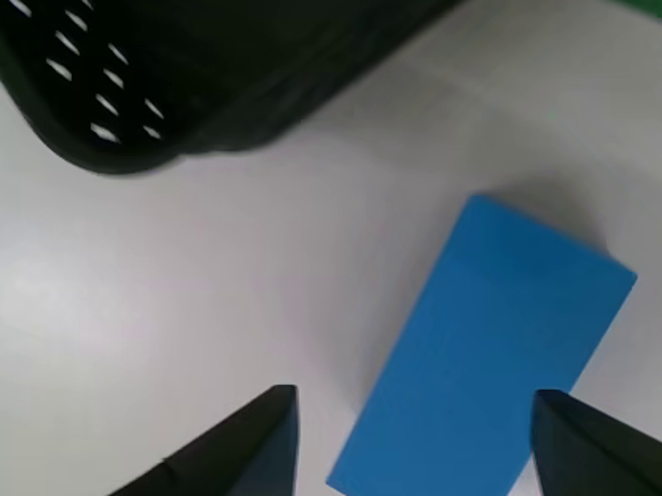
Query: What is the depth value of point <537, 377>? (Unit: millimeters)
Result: 136 mm.
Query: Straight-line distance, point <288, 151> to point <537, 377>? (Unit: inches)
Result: 3.8 in.
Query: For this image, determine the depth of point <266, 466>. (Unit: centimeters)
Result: 8.0 cm.
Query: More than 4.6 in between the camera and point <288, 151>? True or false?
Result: True.
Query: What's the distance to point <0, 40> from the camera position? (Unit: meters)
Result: 0.142 m.
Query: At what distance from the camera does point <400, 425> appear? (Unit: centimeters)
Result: 14.5 cm.
